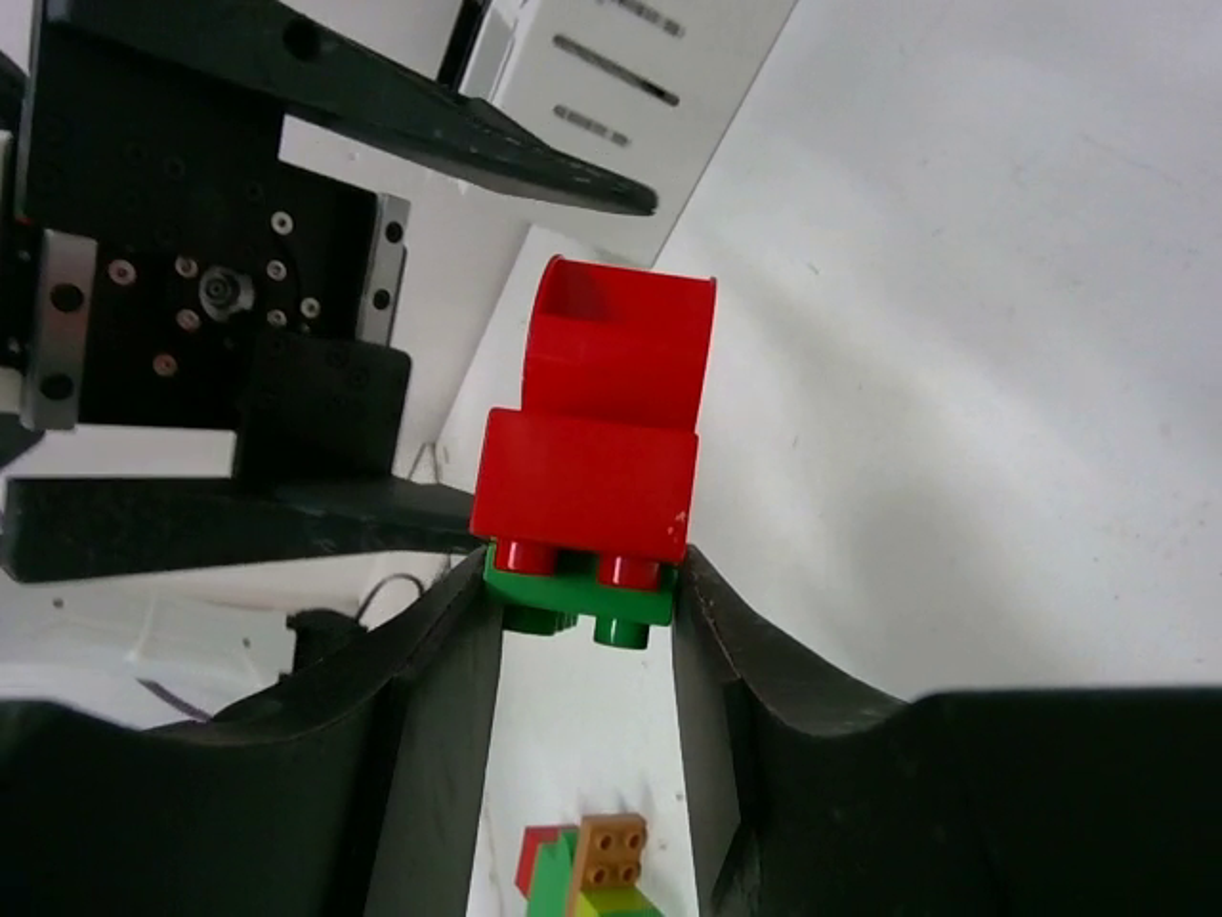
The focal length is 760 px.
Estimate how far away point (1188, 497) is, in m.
0.197
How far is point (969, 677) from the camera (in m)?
0.240
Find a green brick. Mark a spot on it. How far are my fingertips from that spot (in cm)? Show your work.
Where the fingertips would meet: at (588, 561), depth ≈ 14.9 cm
Green brick: at (541, 602), depth ≈ 12.0 cm
Forward = object depth - fingertip depth = 12.0 - 14.9 = -2.9 cm
Right of the fingertips ≈ -0.6 cm
Down from the fingertips ≈ 0.3 cm
Total distance = sqrt(forward^2 + right^2 + down^2) = sqrt((-2.9)^2 + (-0.6)^2 + 0.3^2) = 3.0 cm
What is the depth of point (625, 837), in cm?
36.4
